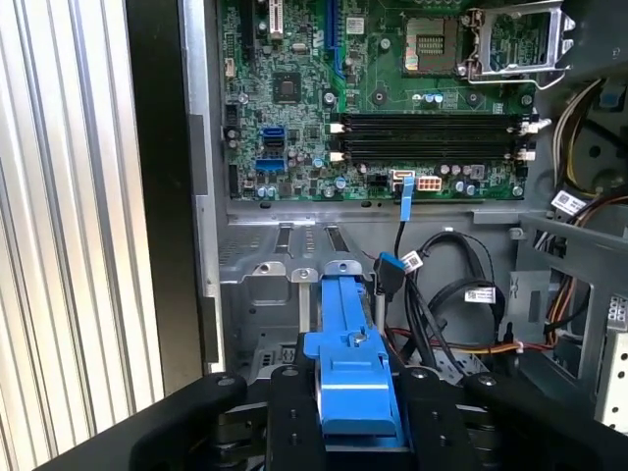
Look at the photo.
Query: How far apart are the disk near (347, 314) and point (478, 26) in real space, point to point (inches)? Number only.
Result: 10.1
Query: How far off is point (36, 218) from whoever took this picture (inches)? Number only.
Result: 12.7
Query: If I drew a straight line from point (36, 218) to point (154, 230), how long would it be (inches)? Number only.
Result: 9.4
